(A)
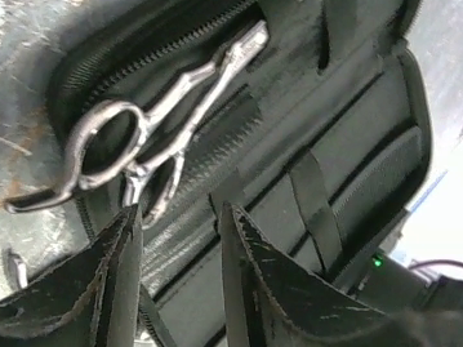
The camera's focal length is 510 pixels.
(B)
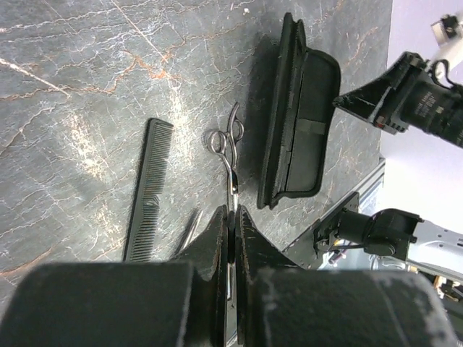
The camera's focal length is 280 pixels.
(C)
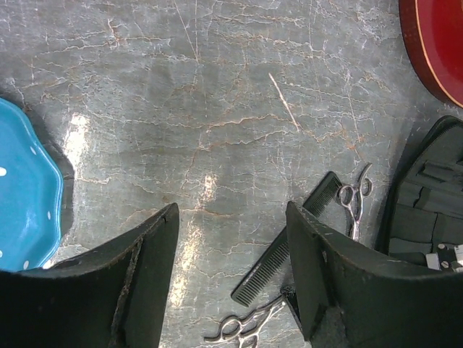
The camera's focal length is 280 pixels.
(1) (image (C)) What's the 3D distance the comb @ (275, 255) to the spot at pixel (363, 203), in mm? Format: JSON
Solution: {"estimate_mm": 137}
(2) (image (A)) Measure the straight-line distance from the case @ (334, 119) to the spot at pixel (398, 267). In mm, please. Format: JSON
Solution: {"estimate_mm": 327}
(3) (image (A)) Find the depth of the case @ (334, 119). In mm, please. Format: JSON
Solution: {"estimate_mm": 277}
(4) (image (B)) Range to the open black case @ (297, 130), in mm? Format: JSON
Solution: {"estimate_mm": 409}
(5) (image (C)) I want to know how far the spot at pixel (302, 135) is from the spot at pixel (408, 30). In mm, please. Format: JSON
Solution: {"estimate_mm": 184}
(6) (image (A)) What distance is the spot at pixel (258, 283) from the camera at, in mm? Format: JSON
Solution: {"estimate_mm": 90}
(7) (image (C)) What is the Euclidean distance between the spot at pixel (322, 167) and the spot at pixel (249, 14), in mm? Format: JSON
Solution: {"estimate_mm": 180}
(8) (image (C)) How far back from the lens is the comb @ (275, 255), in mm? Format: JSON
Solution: {"estimate_mm": 321}
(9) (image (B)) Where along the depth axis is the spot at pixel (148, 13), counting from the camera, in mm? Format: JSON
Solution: {"estimate_mm": 233}
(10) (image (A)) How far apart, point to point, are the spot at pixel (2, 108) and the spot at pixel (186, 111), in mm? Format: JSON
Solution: {"estimate_mm": 61}
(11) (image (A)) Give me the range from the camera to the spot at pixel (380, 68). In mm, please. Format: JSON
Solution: {"estimate_mm": 293}
